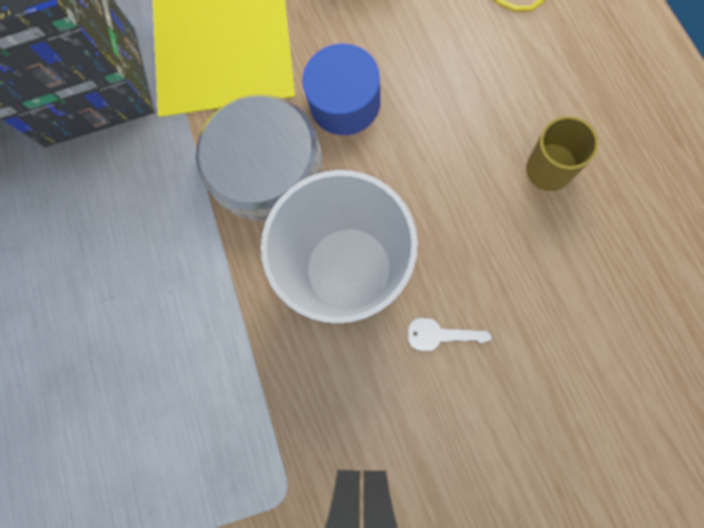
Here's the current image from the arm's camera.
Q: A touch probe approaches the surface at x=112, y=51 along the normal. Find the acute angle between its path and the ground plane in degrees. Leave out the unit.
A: 0
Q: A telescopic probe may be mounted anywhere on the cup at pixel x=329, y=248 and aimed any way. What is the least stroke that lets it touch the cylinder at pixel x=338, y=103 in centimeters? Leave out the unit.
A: 6
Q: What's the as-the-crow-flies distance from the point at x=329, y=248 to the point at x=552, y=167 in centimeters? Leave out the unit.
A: 16
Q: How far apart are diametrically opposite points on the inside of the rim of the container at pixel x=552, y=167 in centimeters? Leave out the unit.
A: 3
